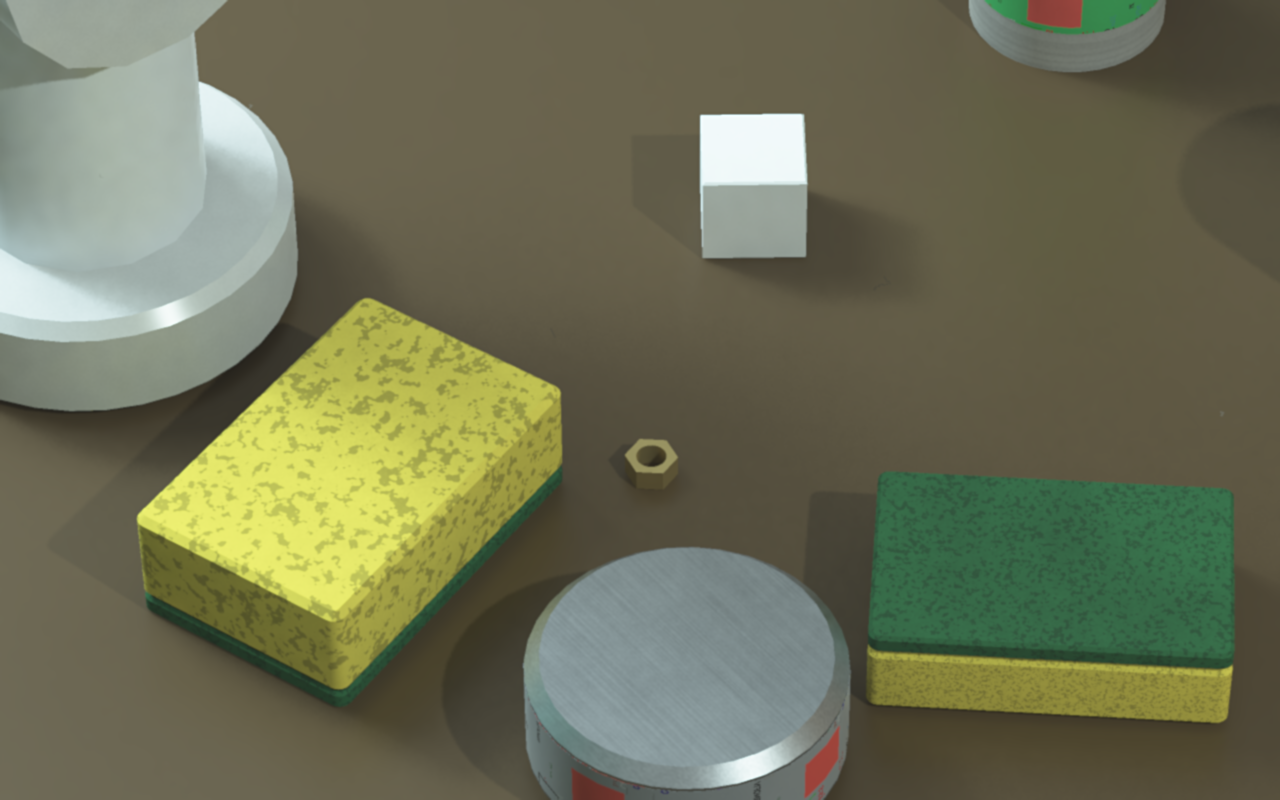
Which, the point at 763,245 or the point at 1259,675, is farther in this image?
the point at 763,245

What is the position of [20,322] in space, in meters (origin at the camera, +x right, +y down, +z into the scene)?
(-0.172, -0.021, 1.452)

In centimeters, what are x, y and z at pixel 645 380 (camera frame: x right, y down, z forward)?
(0.2, -0.6, 148.2)

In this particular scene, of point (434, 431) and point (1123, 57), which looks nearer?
point (434, 431)

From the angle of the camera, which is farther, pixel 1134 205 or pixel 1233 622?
pixel 1134 205

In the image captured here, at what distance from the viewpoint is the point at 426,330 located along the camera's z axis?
1.45 meters

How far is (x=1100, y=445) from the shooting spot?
146.3cm

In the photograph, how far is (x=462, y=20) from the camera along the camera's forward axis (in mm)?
1593

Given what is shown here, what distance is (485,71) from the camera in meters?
1.58

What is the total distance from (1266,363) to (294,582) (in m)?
0.29

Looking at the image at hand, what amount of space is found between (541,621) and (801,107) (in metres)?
0.25

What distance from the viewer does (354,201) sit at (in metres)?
1.54

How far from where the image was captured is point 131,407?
1476 millimetres

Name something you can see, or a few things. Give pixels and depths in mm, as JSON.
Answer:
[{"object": "nut", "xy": [647, 455], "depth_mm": 1457}, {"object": "sponge", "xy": [351, 500], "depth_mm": 1399}]

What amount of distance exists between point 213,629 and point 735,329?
0.19 meters

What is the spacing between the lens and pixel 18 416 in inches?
58.03

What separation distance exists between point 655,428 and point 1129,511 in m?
0.14

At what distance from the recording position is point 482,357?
1437mm
